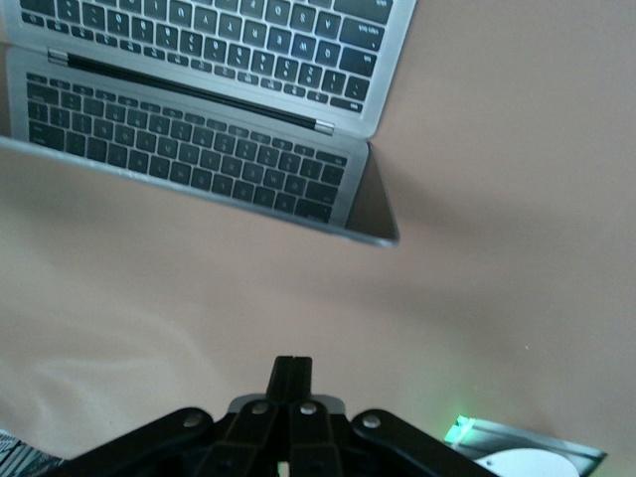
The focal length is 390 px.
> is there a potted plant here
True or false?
false
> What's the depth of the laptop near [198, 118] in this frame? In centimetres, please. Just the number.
29.1
